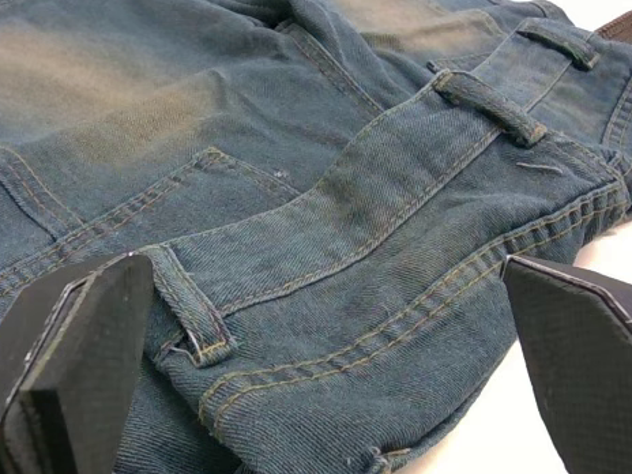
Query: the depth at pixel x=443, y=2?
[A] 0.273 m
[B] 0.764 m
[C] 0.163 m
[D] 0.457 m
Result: [D]
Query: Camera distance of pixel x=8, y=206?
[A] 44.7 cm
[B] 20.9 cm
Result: [B]
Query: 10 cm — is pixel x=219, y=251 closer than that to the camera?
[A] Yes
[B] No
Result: [B]
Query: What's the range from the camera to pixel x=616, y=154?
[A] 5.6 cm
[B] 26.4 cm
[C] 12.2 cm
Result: [B]
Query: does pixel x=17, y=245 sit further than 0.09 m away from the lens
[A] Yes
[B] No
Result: [A]
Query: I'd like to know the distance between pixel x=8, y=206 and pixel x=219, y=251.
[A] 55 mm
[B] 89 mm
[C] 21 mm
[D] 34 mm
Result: [B]
